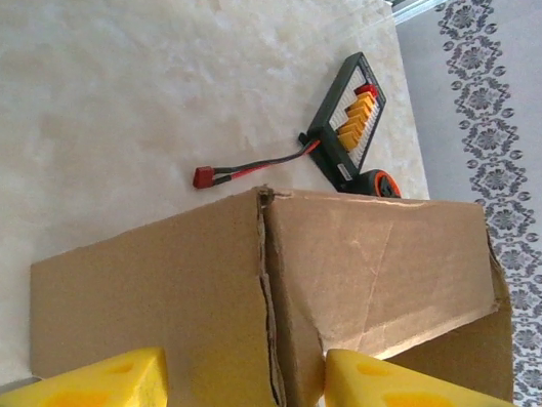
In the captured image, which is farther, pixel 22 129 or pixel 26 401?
pixel 22 129

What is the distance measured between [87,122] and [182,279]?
0.490 ft

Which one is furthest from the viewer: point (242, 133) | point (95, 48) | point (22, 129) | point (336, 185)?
point (336, 185)

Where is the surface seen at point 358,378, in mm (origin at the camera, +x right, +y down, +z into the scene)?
(16, 33, 75)

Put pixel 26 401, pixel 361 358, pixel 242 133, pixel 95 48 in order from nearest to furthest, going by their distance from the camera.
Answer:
pixel 26 401, pixel 361 358, pixel 95 48, pixel 242 133

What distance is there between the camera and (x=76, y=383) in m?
0.069

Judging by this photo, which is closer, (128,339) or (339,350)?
(339,350)

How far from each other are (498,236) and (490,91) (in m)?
0.209

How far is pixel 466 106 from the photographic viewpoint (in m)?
0.622

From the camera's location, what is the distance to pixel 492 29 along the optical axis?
59.3cm

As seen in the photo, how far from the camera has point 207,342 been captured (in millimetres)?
93

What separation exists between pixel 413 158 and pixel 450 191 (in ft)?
0.404

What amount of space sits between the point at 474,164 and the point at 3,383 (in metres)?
0.636

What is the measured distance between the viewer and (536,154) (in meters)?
0.575

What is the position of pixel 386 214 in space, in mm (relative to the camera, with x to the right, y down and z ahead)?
(35, 4, 125)

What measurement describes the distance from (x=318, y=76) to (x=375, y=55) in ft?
0.513

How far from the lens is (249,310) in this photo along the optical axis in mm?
86

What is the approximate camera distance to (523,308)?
60.2cm

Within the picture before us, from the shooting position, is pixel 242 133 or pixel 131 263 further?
pixel 242 133

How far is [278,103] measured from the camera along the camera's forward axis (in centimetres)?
34.9

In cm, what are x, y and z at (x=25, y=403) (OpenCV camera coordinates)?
(-4.1, 3.3, 6.2)

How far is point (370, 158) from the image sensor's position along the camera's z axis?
18.40 inches

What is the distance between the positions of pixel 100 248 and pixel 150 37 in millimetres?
173
